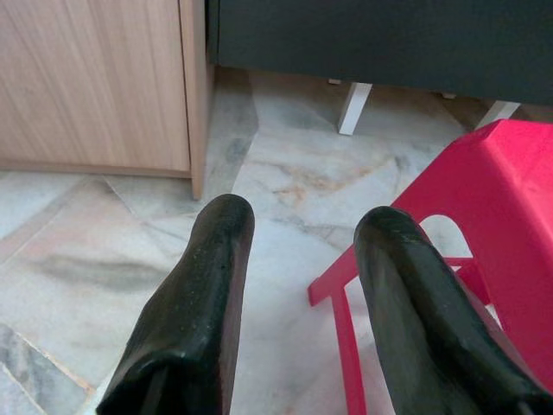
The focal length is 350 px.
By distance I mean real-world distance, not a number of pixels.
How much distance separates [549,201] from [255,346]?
47.4 cm

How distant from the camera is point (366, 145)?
0.95m

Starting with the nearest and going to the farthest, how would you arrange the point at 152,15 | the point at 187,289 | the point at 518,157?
the point at 187,289 → the point at 518,157 → the point at 152,15

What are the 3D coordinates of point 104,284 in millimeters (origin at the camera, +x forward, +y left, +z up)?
(614, 303, -141)

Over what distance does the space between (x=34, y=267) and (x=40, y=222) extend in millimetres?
96

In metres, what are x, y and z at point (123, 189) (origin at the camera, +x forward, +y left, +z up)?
(0.736, 0.323, 0.033)

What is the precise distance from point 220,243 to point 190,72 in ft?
1.62

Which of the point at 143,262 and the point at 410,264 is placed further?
the point at 143,262

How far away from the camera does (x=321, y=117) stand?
994 millimetres

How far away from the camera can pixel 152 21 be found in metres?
0.45

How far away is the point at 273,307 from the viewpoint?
24.83 inches

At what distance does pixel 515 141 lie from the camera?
0.29 meters

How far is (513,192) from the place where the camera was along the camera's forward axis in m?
0.26

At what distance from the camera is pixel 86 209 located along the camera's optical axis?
69.7cm

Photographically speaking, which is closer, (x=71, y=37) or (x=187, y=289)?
(x=187, y=289)

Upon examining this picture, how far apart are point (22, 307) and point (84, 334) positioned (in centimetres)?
11.5

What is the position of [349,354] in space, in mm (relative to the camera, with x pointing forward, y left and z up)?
(479, -100, -206)

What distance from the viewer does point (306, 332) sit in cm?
61.1

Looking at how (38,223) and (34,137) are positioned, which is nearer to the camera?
(34,137)

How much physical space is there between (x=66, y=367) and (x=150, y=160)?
0.36 m

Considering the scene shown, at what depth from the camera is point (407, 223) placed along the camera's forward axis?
0.09 metres

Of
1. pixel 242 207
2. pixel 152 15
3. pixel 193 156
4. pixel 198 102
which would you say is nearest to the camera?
pixel 242 207

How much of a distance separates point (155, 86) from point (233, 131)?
38.3 cm
